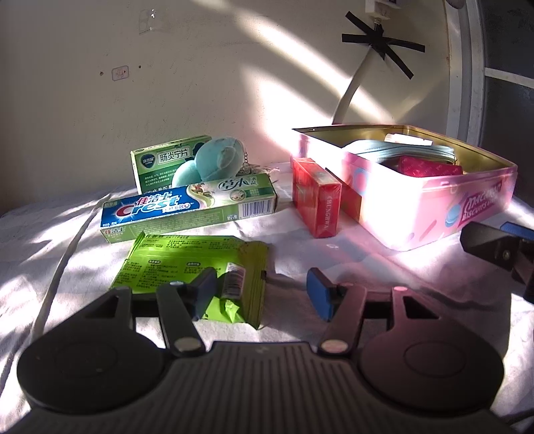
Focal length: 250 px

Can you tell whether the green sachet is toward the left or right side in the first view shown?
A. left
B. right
A. left
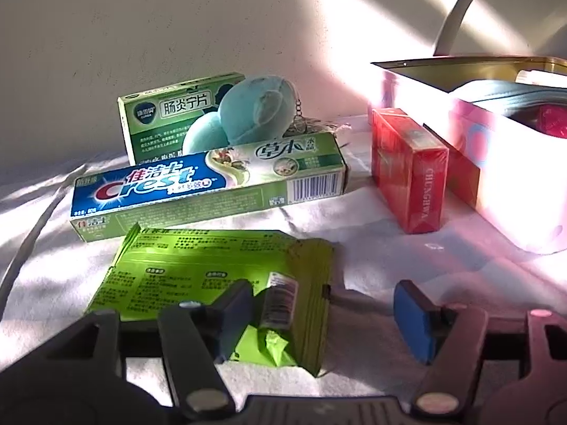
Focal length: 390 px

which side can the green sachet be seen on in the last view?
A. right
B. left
B. left
